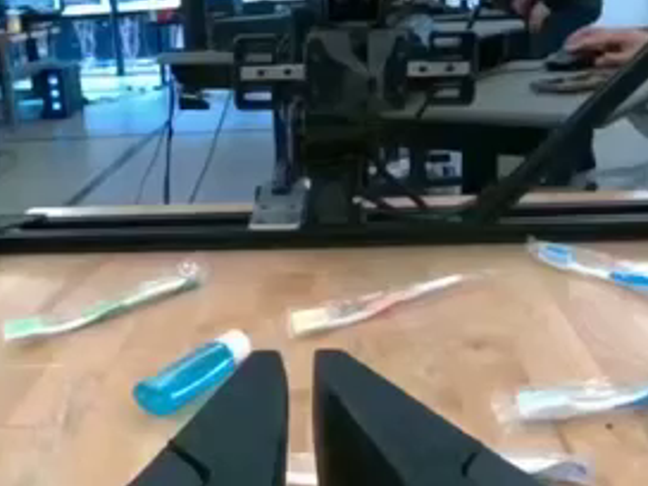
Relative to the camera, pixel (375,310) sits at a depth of 61 cm.
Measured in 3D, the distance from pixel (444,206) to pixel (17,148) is 485 cm.
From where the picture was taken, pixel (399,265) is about 71 cm away.
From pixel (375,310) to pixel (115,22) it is 527 cm.
